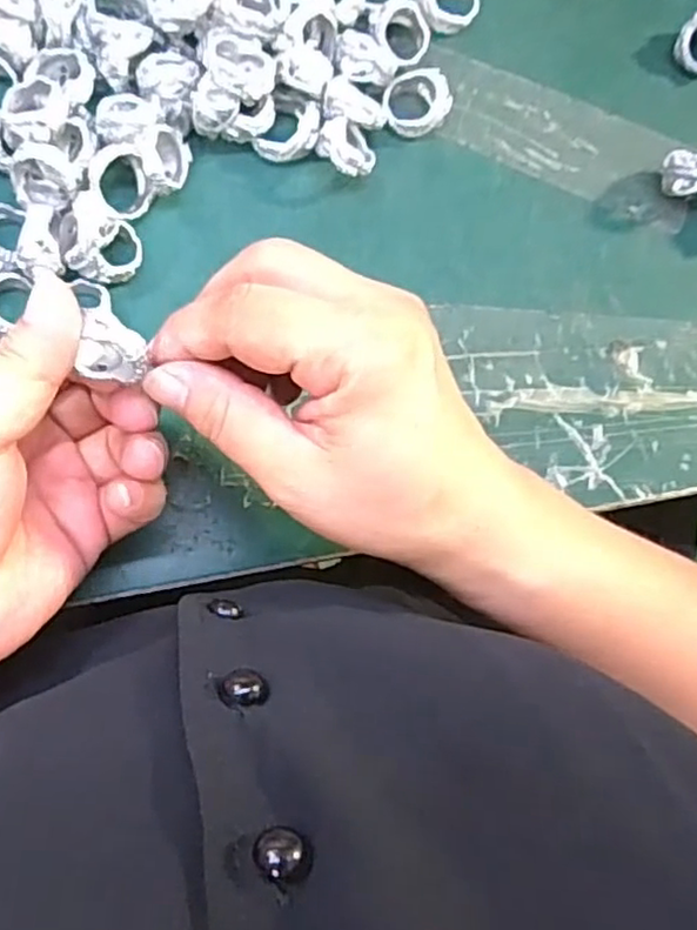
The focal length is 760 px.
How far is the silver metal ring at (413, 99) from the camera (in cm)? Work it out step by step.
Edge pixels: (417, 68), (417, 139)
Physical span ≈ 3.0 cm
Apparent span = 139 - 68 = 71 px
Depth = focal length × physical span / apparent span = 760 × 3.0 / 71 = 32.1 cm
